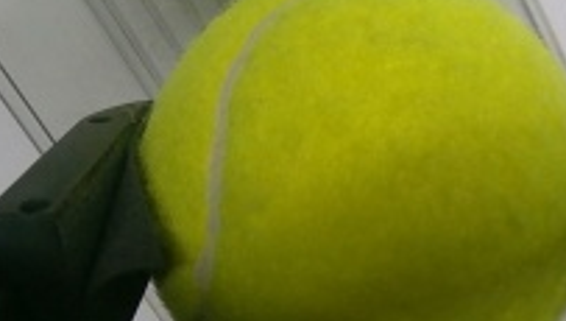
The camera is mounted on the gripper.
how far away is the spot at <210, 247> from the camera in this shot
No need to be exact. 8 centimeters
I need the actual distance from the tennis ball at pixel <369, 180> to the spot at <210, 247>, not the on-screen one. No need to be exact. 2 centimeters
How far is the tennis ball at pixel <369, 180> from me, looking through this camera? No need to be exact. 7 centimeters
